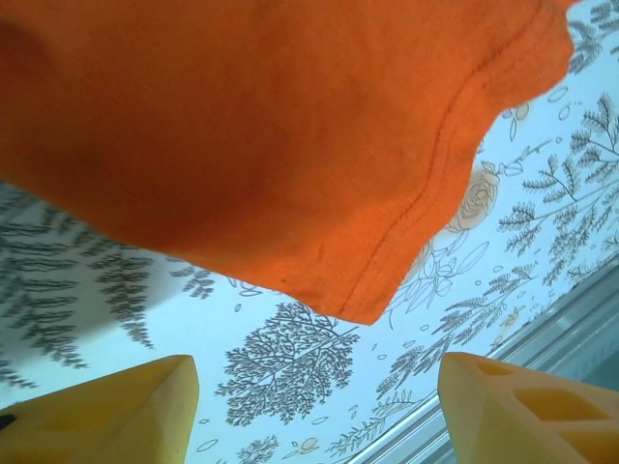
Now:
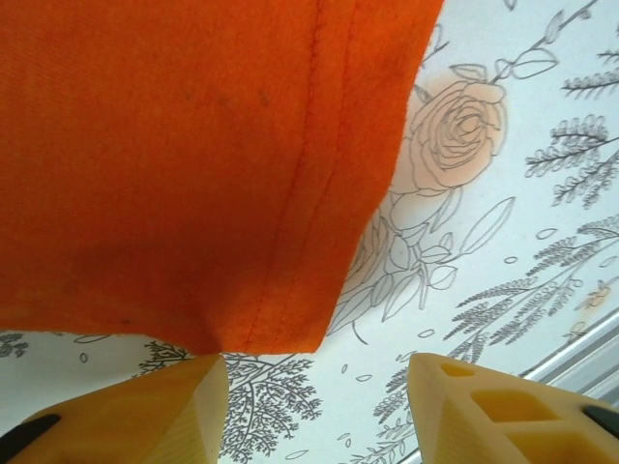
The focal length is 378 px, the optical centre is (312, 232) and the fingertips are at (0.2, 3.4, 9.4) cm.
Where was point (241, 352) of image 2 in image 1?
[335, 317]
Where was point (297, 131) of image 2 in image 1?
[421, 177]
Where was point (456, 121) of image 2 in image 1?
[476, 191]
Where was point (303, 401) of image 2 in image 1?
[342, 370]
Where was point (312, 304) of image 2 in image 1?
[384, 288]
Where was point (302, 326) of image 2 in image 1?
[373, 303]
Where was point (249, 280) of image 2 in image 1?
[357, 263]
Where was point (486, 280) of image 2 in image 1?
[463, 294]
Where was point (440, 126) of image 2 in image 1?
[469, 192]
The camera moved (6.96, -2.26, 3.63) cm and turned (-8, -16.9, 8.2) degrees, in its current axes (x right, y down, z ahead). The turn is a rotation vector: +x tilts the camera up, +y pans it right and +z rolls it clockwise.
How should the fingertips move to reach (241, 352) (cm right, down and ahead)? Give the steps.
In image 1: (335, 317)
Lens distortion: small
Without the rotation = (335, 317) rotated by (8, 16.9, -8.2) degrees = (459, 254)
Disparity in x = 459 - 241 = 218 px
Pixels from centre = 459 - 312 = 147 px
Depth = (focal length * move right - pixels from centre * move ahead) / disparity = (378 * 6.96 - 147 * 3.63) / 218 = (2630.88 - 533.61) / 218 = 2097.27 / 218 = 9.6 cm
Right of the camera = (x - centre x) * depth / focal length = (241 - 312) * 9.6 / 378 = -1.8 cm
Down from the camera = (y - centre y) * depth / focal length = (352 - 232) * 9.6 / 378 = 3.0 cm
Offset = (right, down, depth) - fingertips = (-1.8, 3.0, 9.6) - (0.2, 3.4, 9.4) = (-2.0, -0.4, 0.2) cm
If I closed now, would that point be between the fingertips? maybe
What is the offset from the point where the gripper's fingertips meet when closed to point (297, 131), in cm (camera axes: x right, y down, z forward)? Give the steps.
In image 1: (421, 177)
Lens distortion: small
Without the rotation = (421, 177) rotated by (8, 16.9, -8.2) degrees = (549, 82)
Disparity in x = 549 - 297 = 252 px
Pixels from centre = 549 - 312 = 237 px
Depth = (focal length * move right - pixels from centre * move ahead) / disparity = (378 * 6.96 - 237 * 3.63) / 252 = (2630.88 - 860.31) / 252 = 1770.57 / 252 = 7.0 cm
Right of the camera = (x - centre x) * depth / focal length = (297 - 312) * 7.0 / 378 = -0.3 cm
Down from the camera = (y - centre y) * depth / focal length = (131 - 232) * 7.0 / 378 = -1.9 cm
Offset = (right, down, depth) - fingertips = (-0.3, -1.9, 7.0) - (0.2, 3.4, 9.4) = (-0.5, -5.3, -2.4) cm
If I closed now, would that point be between the fingertips? no
